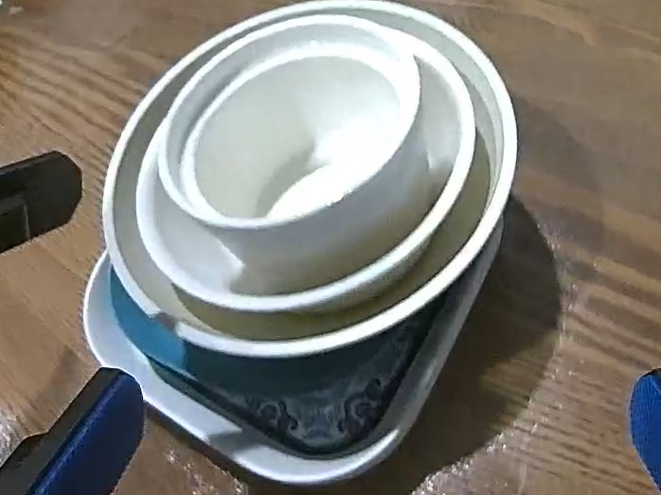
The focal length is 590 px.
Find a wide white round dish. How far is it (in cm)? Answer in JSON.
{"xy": [496, 148], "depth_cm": 17.7}
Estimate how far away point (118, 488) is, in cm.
19.9
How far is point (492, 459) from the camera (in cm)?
18.9
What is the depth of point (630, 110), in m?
0.262
